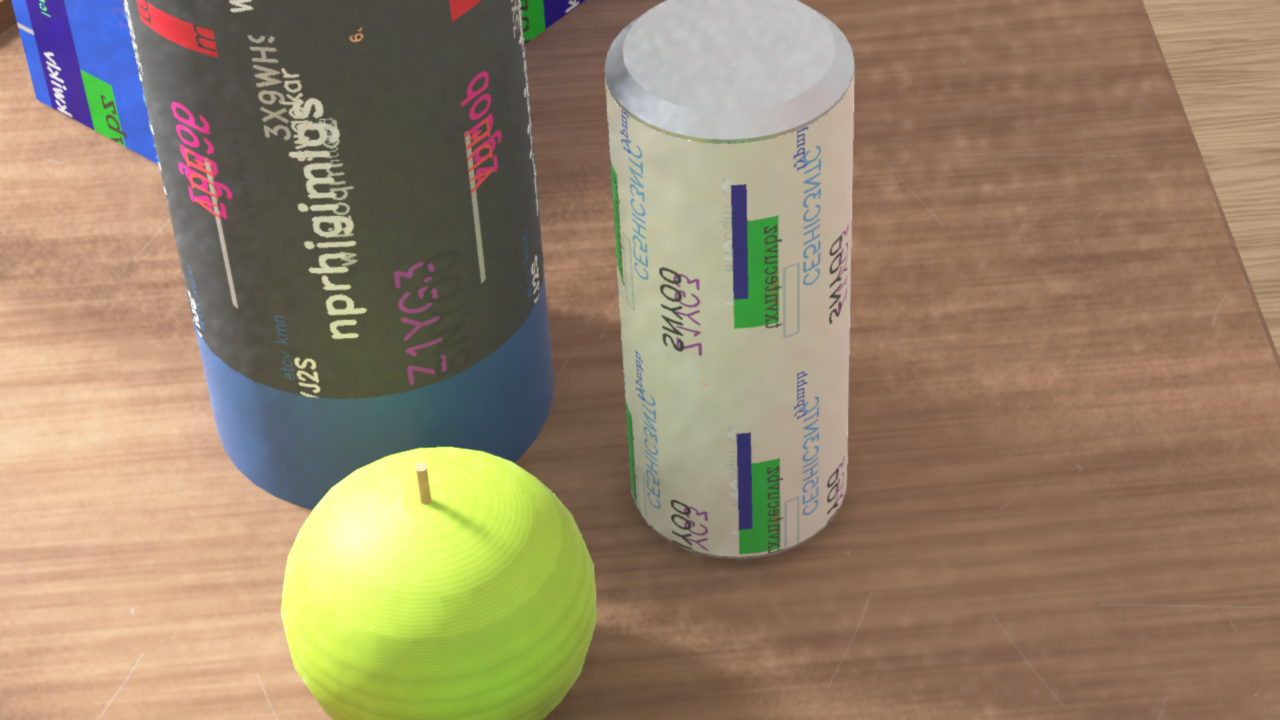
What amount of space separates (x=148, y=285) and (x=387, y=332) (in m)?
0.133

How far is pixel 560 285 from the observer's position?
2.253ft

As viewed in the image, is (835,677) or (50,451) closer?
(835,677)

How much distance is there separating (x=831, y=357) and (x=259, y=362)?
13.5cm

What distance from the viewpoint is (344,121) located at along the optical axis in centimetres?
54.4

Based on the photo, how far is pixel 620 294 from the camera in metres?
0.575

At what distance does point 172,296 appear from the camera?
690 mm

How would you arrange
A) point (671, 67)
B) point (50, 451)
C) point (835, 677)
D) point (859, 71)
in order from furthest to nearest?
1. point (859, 71)
2. point (50, 451)
3. point (835, 677)
4. point (671, 67)

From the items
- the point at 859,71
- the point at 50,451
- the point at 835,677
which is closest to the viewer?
the point at 835,677

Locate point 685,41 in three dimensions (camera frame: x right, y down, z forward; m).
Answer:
(0.010, -0.068, 0.538)

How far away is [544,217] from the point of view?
2.324ft

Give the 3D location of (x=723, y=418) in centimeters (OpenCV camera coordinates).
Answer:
(1.9, 1.3, 57.3)

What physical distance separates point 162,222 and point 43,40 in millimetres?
70

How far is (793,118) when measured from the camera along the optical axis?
1.710 ft

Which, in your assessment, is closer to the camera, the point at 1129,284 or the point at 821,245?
the point at 821,245

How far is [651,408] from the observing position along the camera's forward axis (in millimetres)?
583

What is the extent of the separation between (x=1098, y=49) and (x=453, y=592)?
321 millimetres

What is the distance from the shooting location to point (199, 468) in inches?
25.21

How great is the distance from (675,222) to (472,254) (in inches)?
2.60

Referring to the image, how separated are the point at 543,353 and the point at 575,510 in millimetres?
41

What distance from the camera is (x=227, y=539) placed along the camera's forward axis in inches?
24.47

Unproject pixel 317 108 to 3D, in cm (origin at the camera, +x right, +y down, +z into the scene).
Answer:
(-6.9, -5.4, 54.1)

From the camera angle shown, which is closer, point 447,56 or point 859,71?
point 447,56
